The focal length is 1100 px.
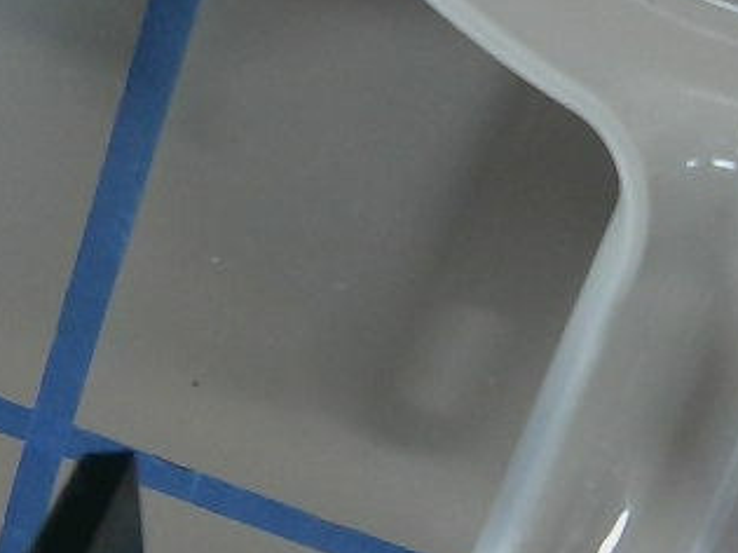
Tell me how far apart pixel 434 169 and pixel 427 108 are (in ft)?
0.043

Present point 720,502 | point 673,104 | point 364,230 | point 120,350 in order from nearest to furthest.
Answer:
1. point 673,104
2. point 720,502
3. point 364,230
4. point 120,350

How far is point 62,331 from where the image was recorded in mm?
251

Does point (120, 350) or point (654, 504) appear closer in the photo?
point (654, 504)

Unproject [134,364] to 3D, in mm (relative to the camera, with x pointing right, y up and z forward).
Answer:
(-53, -20, 252)

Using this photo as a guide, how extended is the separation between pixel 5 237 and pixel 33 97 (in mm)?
34

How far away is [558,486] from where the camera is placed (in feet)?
0.655

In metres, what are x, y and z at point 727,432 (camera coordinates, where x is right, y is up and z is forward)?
(0.065, -0.028, 0.202)

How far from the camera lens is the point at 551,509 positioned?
0.657 feet

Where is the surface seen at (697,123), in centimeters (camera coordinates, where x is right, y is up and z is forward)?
(5.6, 2.6, 18.4)

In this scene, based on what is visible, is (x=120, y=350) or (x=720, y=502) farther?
(x=120, y=350)

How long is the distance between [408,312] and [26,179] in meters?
0.087

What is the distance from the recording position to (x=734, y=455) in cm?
20.4

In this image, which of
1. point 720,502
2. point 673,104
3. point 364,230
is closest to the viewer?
point 673,104

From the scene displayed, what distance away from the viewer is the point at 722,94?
0.185 m

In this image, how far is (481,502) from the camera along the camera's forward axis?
256 mm

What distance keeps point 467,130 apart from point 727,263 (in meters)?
0.058

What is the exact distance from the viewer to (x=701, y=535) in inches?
8.19

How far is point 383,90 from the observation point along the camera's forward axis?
0.713 feet

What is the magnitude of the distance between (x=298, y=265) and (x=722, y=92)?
0.096 m

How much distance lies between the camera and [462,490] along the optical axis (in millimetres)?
256

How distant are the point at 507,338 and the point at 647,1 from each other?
0.079 meters

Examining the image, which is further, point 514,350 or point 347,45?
point 514,350
